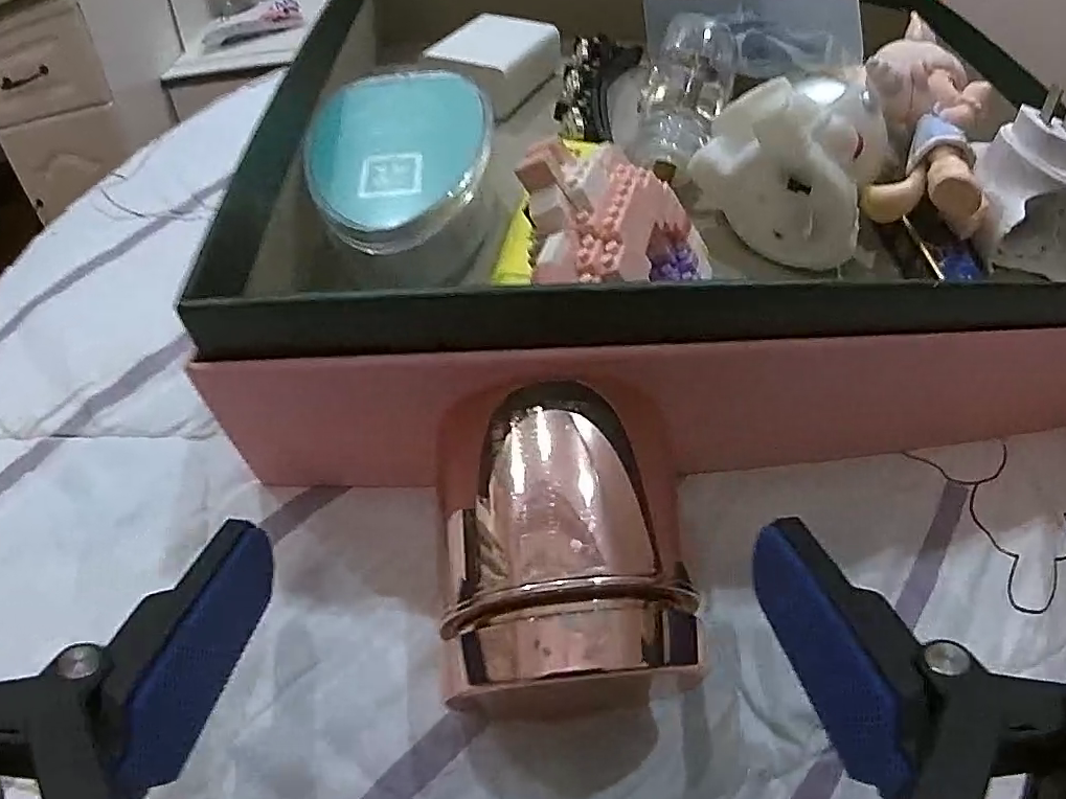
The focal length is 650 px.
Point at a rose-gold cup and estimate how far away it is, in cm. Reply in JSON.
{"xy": [567, 590], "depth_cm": 9.3}
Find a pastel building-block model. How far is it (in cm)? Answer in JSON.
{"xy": [608, 222], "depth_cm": 12.7}
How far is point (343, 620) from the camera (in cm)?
12.3
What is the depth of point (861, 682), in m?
0.066
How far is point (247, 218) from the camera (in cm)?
13.3
